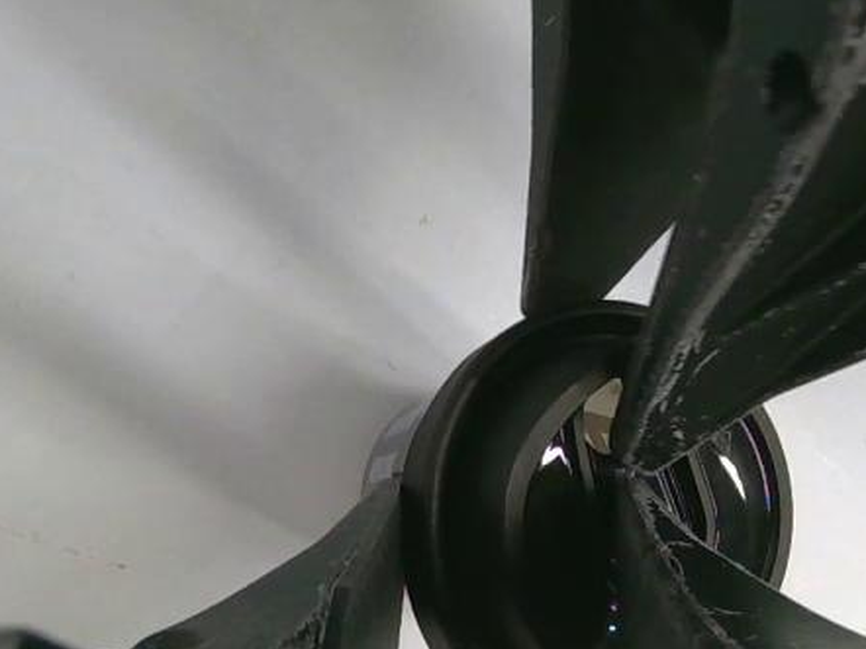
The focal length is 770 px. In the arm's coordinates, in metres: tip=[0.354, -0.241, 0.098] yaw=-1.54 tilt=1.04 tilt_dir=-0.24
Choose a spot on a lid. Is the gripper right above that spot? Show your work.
Lid: pixel (477, 522)
Where the gripper would land: (510, 499)
Offset right in the image: about -0.009 m
Offset up in the image: about -0.005 m
Image right, in the arm's axes = (cos(yaw), sin(yaw)) = (cos(-1.54), sin(-1.54)) = (0.031, -1.000)
Image up, in the arm's axes = (-sin(yaw), cos(yaw)) = (1.000, 0.031)
Move = offset right * image right + offset up * image up = -0.009 * (0.031, -1.000) + (-0.005) * (1.000, 0.031) = (-0.005, 0.009) m
New position = tip + move = (0.354, -0.241) + (-0.005, 0.009) = (0.349, -0.232) m
Distance to move = sqrt((-0.005)^2 + 0.009^2) = 0.010 m
Lined up (within 0.02 m)? 0.010 < 0.02, so yes
